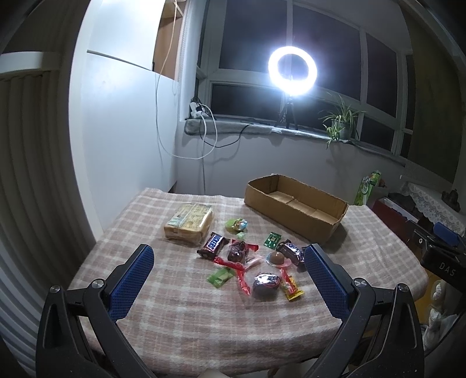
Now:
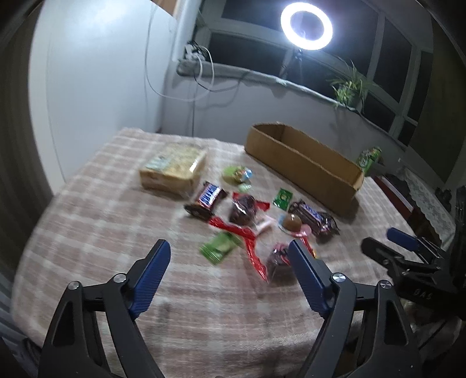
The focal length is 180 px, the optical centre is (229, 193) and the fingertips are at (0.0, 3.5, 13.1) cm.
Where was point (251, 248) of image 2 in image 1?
[241, 276]
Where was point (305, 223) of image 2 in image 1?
[287, 257]
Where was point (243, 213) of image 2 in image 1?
[236, 254]
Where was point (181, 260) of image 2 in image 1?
[195, 285]
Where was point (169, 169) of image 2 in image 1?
[185, 225]
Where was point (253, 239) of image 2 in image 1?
[243, 271]
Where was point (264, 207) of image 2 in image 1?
[254, 248]
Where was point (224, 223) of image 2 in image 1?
[224, 261]
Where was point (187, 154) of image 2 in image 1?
[197, 213]
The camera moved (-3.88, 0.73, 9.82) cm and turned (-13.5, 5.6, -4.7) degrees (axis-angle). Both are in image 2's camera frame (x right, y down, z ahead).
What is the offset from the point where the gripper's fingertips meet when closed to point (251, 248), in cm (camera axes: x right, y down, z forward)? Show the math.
In image 1: (241, 276)
Lens distortion: small
Corrected for the turn = (241, 276) rotated by (13.5, -5.6, 4.7) degrees = (218, 229)
Shift in x = 218 - 251 = -33 px
Pixels from centre = 218 - 229 = -11 px
Depth = (focal length * move right - pixels from centre * move ahead) / shift = (180 * (-3.88) - (-11) * 9.82) / (-33) = (-698.4 - (-108.02)) / (-33) = -590.38 / (-33) = 17.9 cm
Right of the camera = (x - centre x) * depth / focal length = (251 - 229) * 17.9 / 180 = 2.2 cm
Down from the camera = (y - centre y) * depth / focal length = (248 - 193) * 17.9 / 180 = 5.5 cm
From the fingertips = (right, down, depth) - fingertips = (2.2, 5.5, 17.9) - (0.0, 3.5, 13.1) = (2.2, 2.0, 4.8) cm
Between the fingers? no
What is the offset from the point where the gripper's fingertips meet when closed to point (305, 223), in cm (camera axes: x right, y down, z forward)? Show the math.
In image 1: (287, 257)
Lens distortion: small
Corrected for the turn = (287, 257) rotated by (13.5, -5.6, 4.7) degrees = (262, 215)
Shift in x = 262 - 305 = -43 px
Pixels from centre = 262 - 229 = 33 px
Depth = (focal length * move right - pixels from centre * move ahead) / shift = (180 * (-3.88) - 33 * 9.82) / (-43) = (-698.4 - 324.06) / (-43) = -1022.46 / (-43) = 23.8 cm
Right of the camera ~ 10.7 cm
Down from the camera ~ 4.2 cm
From the fingertips = (right, down, depth) - fingertips = (10.7, 4.2, 23.8) - (0.0, 3.5, 13.1) = (10.7, 0.7, 10.7) cm
Between the fingers? no
